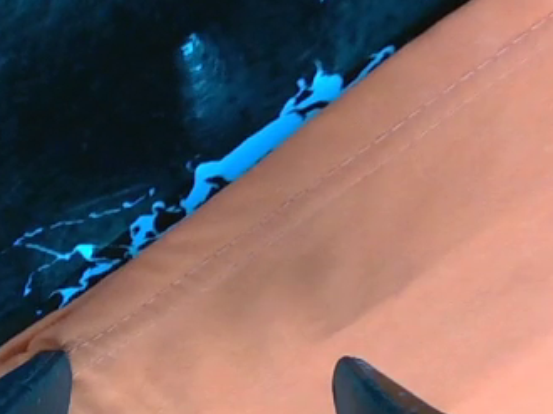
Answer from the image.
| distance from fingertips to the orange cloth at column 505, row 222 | 8 cm |
